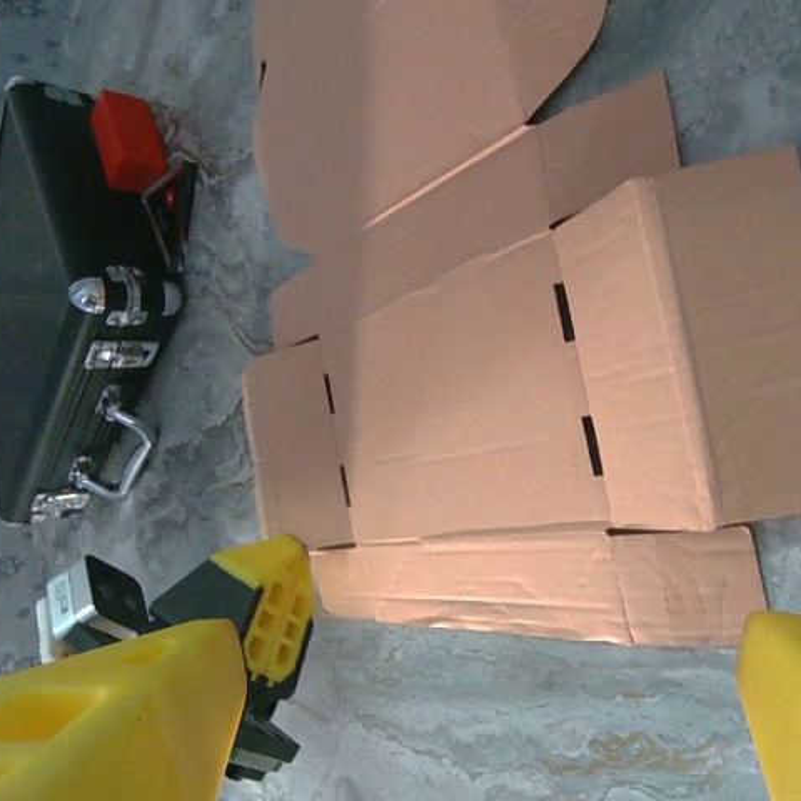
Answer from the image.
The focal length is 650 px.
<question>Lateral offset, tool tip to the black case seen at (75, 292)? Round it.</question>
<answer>From here, 24 centimeters left.</answer>
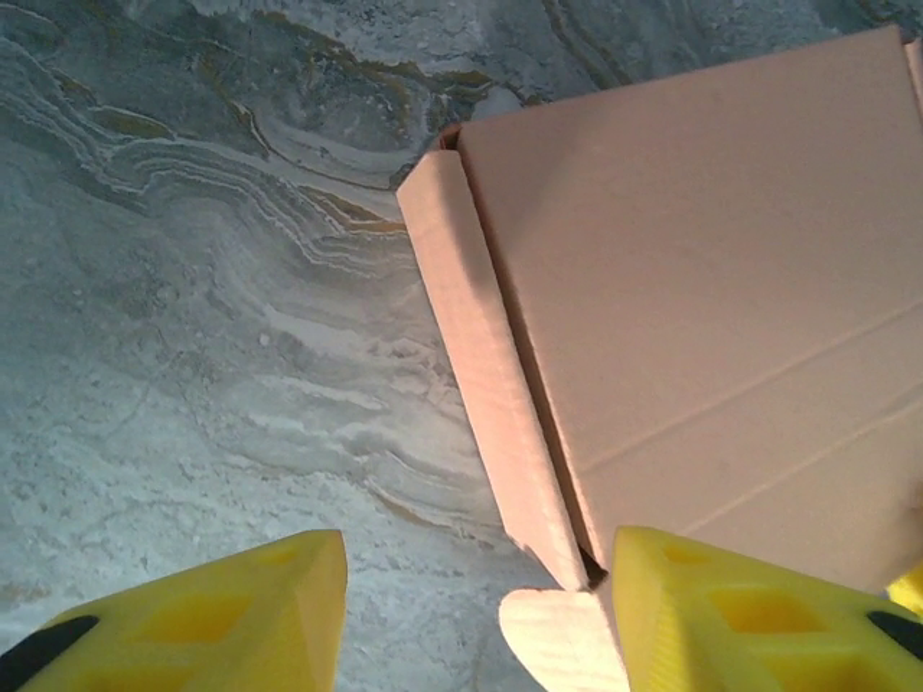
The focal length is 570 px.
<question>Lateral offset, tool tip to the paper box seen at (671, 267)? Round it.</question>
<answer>From here, 5 centimeters right.</answer>
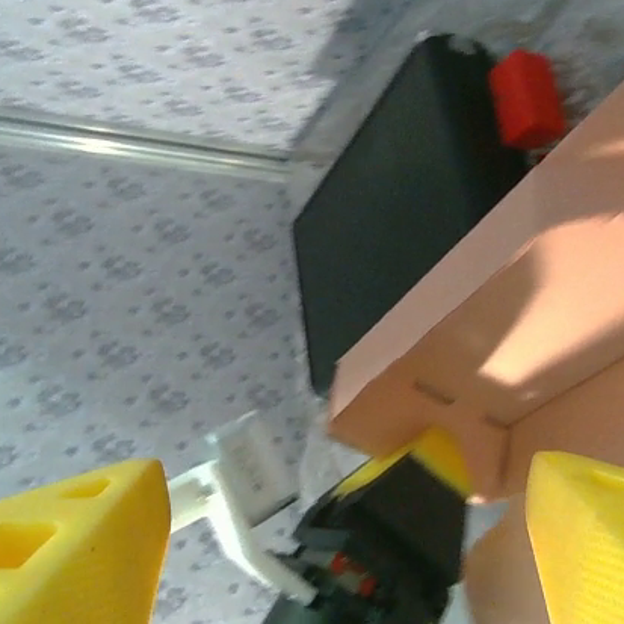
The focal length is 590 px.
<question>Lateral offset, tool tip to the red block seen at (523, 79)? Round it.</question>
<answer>From here, 12 centimeters right.</answer>
